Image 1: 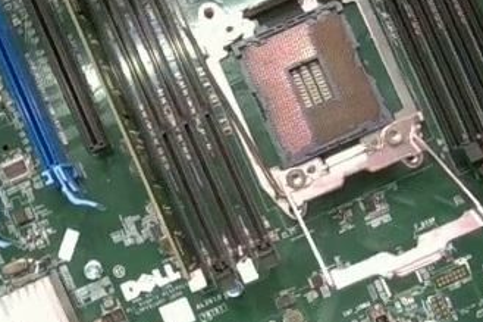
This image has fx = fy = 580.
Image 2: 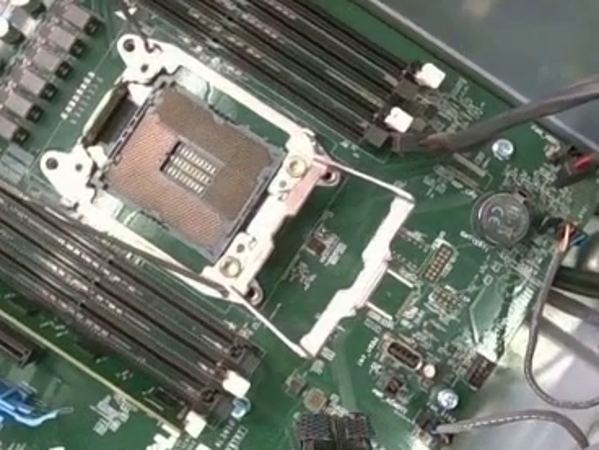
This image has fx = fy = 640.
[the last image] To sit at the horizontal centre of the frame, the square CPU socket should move right.
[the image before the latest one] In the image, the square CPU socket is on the right.
